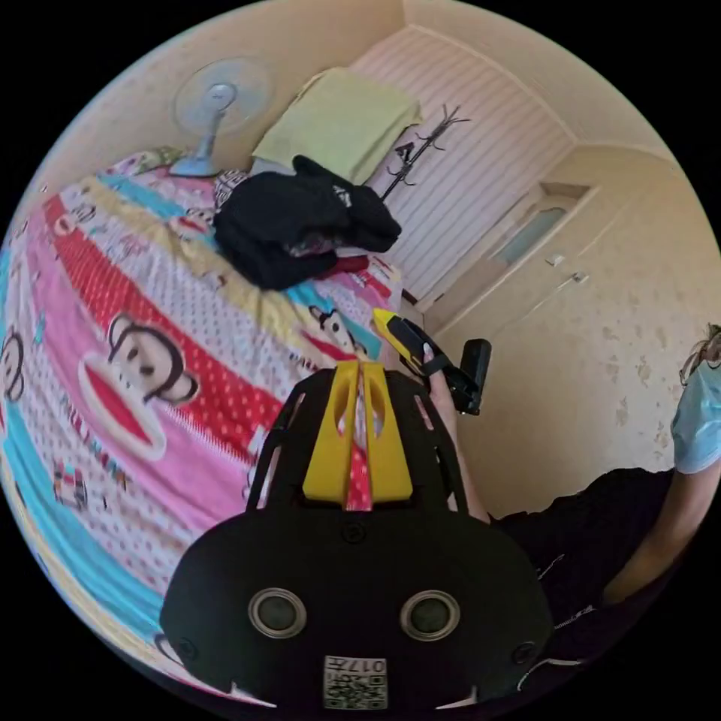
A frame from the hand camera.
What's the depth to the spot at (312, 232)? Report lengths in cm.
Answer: ~40.3 cm
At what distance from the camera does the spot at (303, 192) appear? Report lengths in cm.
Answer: ~36.2 cm
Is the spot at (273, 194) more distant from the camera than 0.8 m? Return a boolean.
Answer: false
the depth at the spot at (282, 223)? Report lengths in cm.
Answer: ~37.2 cm
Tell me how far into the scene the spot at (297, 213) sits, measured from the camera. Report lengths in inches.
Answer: ~14.6 in
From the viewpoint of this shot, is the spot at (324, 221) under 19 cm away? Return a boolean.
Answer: false
